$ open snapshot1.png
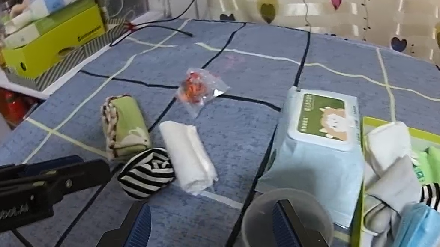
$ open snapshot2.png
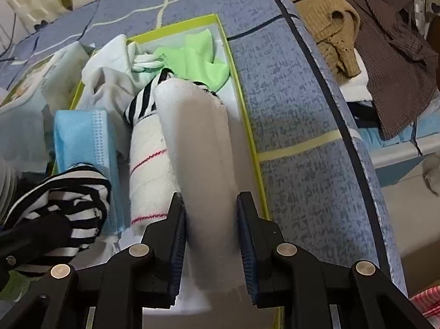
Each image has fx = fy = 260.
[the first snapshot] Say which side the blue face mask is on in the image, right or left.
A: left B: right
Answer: B
